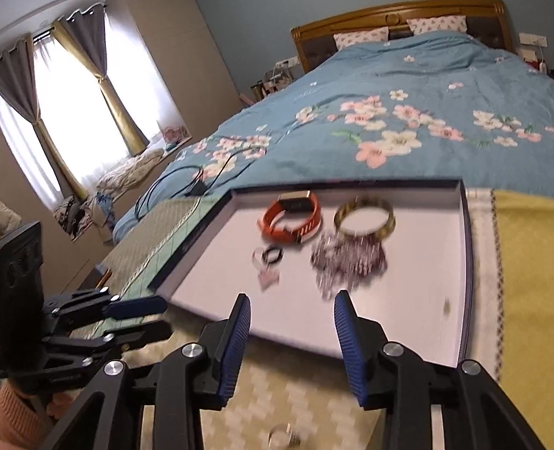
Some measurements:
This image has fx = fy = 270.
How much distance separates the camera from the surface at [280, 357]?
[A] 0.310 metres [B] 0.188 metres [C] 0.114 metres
[B] 0.188 metres
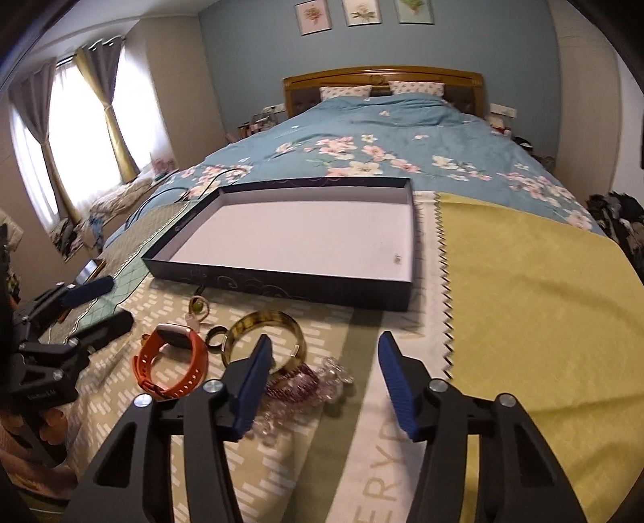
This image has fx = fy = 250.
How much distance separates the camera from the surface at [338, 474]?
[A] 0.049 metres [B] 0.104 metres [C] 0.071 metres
[B] 0.104 metres
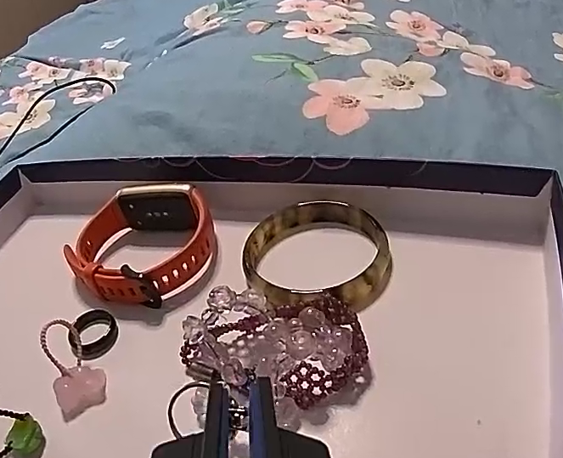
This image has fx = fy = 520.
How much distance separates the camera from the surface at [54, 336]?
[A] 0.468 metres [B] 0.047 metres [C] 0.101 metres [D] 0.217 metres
[D] 0.217 metres
